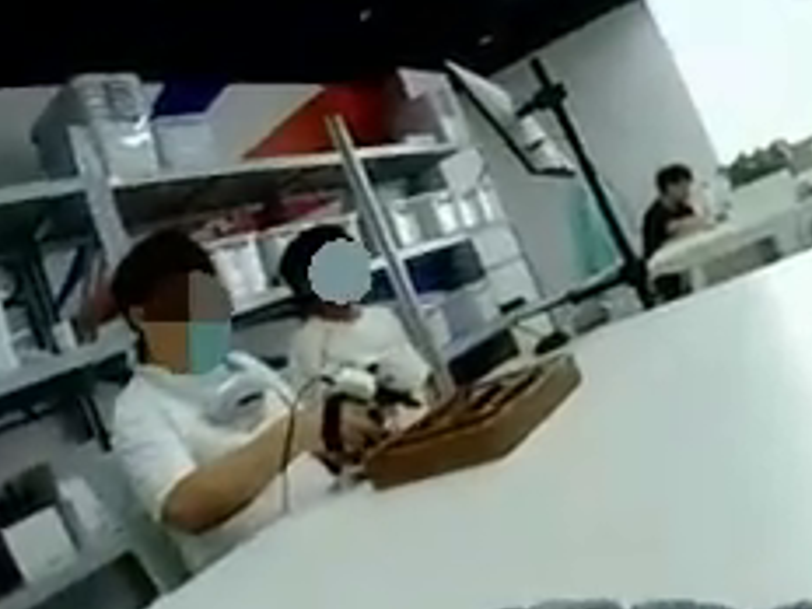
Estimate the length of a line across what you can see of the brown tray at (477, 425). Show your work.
Physical size: about 37.3 cm
Edges: (370, 472), (579, 382)
Apparent size = sqrt((579 - 370)^2 + (472 - 382)^2) = 228 px
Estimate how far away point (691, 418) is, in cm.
80.6
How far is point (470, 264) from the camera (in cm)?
513.6
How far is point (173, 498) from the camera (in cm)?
122.4
